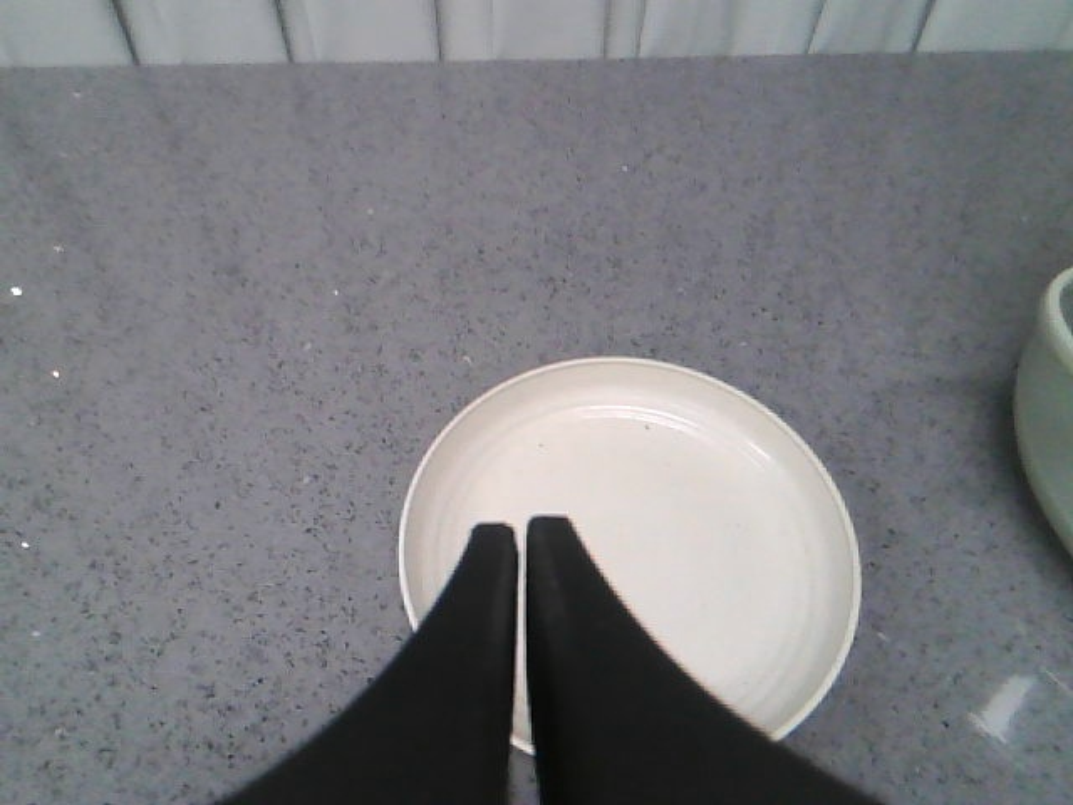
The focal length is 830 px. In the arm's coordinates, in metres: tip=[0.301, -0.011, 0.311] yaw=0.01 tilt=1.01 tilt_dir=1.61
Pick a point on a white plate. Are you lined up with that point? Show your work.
White plate: at (710, 515)
Where the gripper would land, going straight down: below the picture
Gap right in the picture ≈ 0.086 m
Gap up in the picture ≈ 0.127 m
Picture right, in the arm's axes = (cos(yaw), sin(yaw)) = (cos(0.01), sin(0.01)) = (1.000, 0.010)
Picture up, in the arm's axes = (-sin(yaw), cos(yaw)) = (-0.010, 1.000)
Move = gap right * picture right + gap up * picture up = 0.086 * (1.000, 0.010) + 0.127 * (-0.010, 1.000) = (0.085, 0.128) m
New position = tip + move = (0.301, -0.011) + (0.085, 0.128) = (0.386, 0.117) m
Distance to move = sqrt(0.085^2 + 0.128^2) = 0.154 m
Lined up (within 0.02 m)? 0.154 >= 0.02, so no
